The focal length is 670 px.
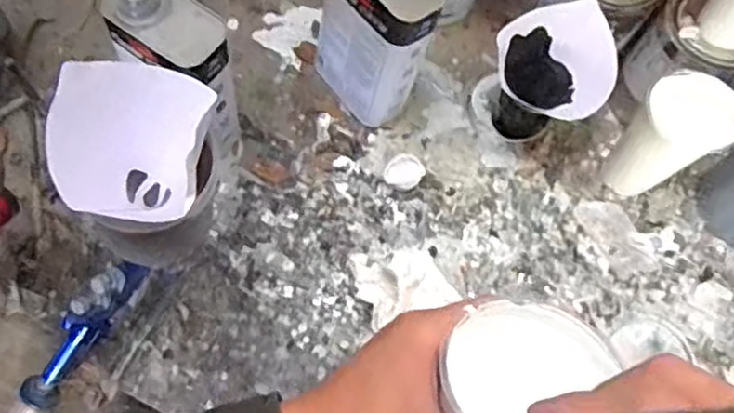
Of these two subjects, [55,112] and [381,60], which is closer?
[55,112]

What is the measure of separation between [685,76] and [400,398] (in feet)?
1.560

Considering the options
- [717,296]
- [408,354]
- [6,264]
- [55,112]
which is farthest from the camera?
[717,296]

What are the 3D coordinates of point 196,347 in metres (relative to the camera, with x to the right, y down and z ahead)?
(-0.165, 0.136, 0.632)

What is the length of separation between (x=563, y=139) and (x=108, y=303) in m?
0.515

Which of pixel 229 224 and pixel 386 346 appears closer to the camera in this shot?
pixel 386 346

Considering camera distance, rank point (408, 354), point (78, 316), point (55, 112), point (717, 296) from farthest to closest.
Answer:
1. point (717, 296)
2. point (78, 316)
3. point (55, 112)
4. point (408, 354)

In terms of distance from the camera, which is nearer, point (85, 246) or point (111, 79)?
point (111, 79)

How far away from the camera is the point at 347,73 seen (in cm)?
70.8

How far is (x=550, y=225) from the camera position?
72.4cm

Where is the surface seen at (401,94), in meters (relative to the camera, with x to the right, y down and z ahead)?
(0.034, -0.117, 0.704)

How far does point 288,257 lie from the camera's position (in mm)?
673

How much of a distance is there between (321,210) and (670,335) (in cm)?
36.8

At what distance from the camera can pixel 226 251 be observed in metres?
0.656

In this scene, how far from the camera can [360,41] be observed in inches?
25.80

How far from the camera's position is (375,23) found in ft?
2.020

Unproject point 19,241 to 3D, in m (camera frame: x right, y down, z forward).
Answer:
(-0.347, 0.035, 0.637)

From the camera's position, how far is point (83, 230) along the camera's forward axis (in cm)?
66.0

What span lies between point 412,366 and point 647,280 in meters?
0.470

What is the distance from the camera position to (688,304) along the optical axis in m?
0.710

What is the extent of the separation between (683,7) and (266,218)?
1.535 ft

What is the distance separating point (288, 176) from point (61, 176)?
0.326 metres

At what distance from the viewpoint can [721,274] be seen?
2.389 ft
